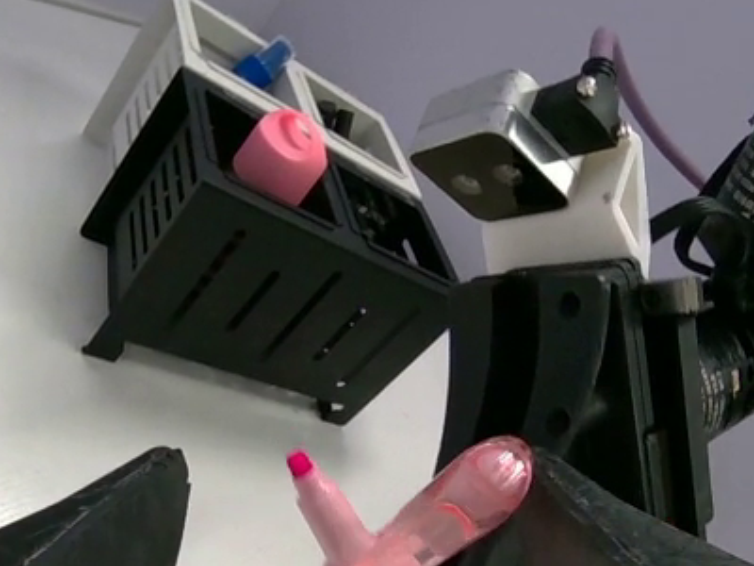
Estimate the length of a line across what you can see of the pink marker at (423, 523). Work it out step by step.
Physical span ~ 1.6 cm
Edge pixels: (407, 506), (453, 554)
Span in pixels = sqrt((453 - 407)**2 + (554 - 506)**2) = 66 px
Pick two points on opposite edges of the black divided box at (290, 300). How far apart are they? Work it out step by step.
Physical span ~ 21.4 cm
Edge pixels: (104, 192), (406, 367)
Span in pixels = sqrt((406 - 104)**2 + (367 - 192)**2) = 349 px
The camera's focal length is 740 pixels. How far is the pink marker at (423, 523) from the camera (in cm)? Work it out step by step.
Distance from the camera = focal length * physical span / span in pixels = 740 * 1.6 / 66 = 17.9 cm
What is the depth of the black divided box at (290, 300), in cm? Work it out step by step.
Distance from the camera = focal length * physical span / span in pixels = 740 * 21.4 / 349 = 45.4 cm
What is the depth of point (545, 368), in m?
0.209
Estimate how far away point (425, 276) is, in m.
0.435
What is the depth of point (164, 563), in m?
0.136
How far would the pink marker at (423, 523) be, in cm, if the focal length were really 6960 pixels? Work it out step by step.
Distance from the camera = focal length * physical span / span in pixels = 6960 * 1.6 / 66 = 168.7 cm
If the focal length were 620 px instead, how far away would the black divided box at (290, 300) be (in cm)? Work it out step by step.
Distance from the camera = focal length * physical span / span in pixels = 620 * 21.4 / 349 = 38.0 cm
